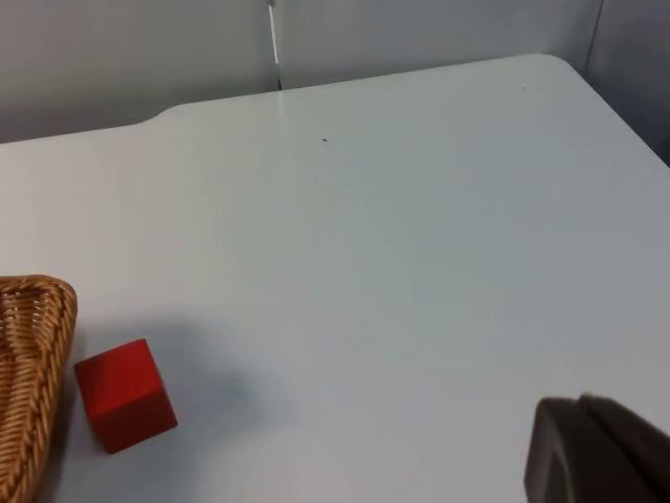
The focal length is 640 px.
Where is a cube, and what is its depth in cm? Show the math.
Position in the image: (125, 393)
Edges: (106, 352), (140, 441)
Apparent size = √((140 − 106)² + (441 − 352)²) = 95 px
True size ≈ 6.6 cm
Depth = focal length × true size / apparent size = 640 × 6.6 / 95 = 44.5 cm
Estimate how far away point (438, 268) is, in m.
0.557
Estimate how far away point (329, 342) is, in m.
0.505
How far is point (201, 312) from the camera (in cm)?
53.3
